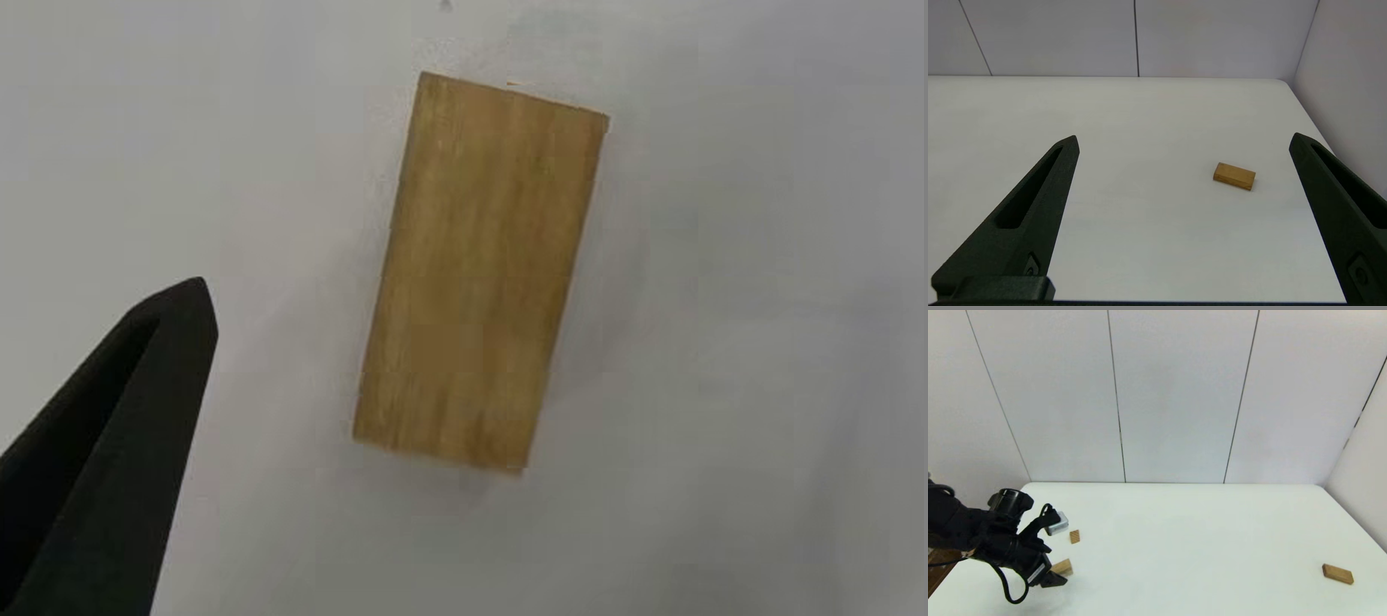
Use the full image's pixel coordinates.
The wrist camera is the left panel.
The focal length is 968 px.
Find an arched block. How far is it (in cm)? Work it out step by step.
Pixel: (480, 272)
Opposite edges: (440, 460), (515, 92)
Size in the image = sqrt((515 - 440)^2 + (460 - 92)^2) = 376 px
True size ≈ 6.1 cm
Distance = focal length * true size / size in the image = 968 * 6.1 / 376 = 15.7 cm
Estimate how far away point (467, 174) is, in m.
0.151
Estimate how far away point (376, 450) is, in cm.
19.3
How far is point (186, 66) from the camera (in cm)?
17.6
